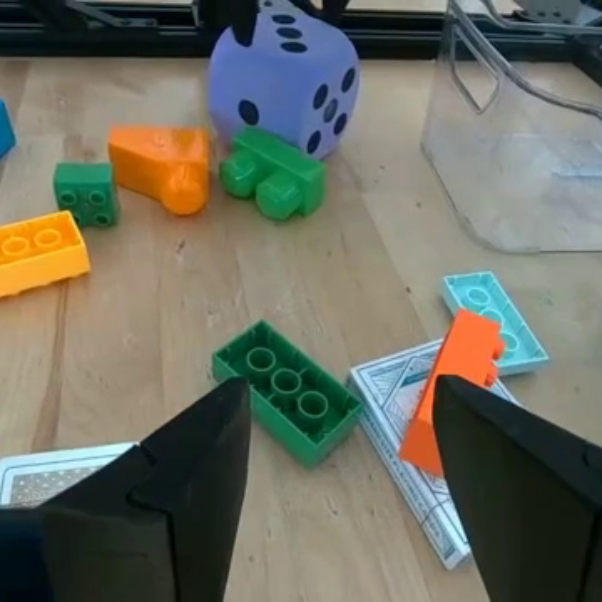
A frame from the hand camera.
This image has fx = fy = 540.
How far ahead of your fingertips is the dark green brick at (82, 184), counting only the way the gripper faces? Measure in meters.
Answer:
About 0.21 meters
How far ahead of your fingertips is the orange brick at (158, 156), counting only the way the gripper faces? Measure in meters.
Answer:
About 0.24 meters
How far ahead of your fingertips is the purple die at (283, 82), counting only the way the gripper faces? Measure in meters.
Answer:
About 0.27 meters
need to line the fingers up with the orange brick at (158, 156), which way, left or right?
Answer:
Left
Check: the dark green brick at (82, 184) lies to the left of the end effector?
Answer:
Yes
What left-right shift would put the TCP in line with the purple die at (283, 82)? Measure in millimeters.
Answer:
Left: 15 millimeters
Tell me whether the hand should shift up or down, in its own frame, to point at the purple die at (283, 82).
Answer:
Up
